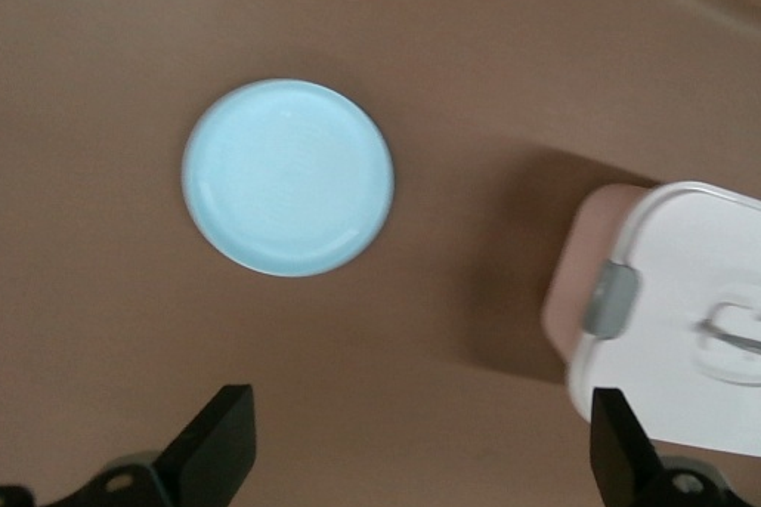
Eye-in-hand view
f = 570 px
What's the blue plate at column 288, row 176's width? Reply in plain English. Looks like 19.2 cm.
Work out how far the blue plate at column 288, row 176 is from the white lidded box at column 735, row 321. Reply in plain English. Roughly 44.0 cm.
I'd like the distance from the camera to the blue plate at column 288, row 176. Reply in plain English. The blue plate at column 288, row 176 sits about 54.9 cm away.
